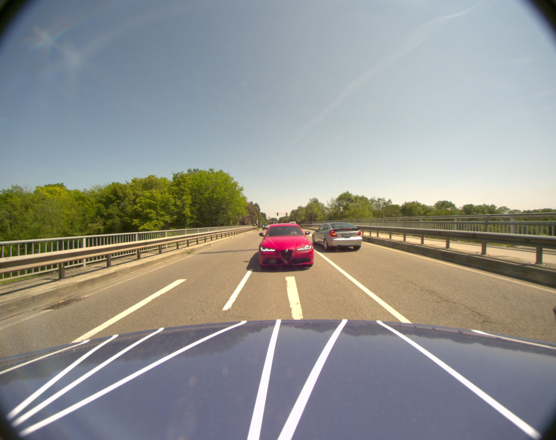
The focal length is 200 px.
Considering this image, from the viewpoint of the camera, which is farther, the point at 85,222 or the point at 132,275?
the point at 85,222

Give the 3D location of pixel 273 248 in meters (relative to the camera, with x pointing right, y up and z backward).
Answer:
(-0.19, -0.84, -6.32)

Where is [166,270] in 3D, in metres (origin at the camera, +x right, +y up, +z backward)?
(-4.18, -1.80, -7.27)

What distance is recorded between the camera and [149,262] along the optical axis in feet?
25.8

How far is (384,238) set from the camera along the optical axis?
1311 centimetres

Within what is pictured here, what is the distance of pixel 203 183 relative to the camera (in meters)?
39.1

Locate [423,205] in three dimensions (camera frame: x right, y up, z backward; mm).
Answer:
(42776, 5002, -57803)

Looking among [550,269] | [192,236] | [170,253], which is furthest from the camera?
[192,236]

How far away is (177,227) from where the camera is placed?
39.9m

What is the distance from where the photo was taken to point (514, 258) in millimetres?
6178

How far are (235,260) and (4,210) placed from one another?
64991 mm

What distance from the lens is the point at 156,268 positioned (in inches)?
298

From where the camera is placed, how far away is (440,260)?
276 inches

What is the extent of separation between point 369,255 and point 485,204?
9509cm

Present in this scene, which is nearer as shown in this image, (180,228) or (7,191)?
(180,228)

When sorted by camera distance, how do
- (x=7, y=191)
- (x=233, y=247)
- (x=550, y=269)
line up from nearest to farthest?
(x=550, y=269) < (x=233, y=247) < (x=7, y=191)

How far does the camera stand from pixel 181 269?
7.46 metres

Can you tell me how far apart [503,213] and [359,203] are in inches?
2563

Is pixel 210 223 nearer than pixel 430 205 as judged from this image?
Yes

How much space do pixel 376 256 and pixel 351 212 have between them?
39.0 metres

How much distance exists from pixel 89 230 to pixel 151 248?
112 ft

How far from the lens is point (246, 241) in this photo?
17.5 meters

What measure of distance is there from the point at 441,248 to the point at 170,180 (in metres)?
47.2
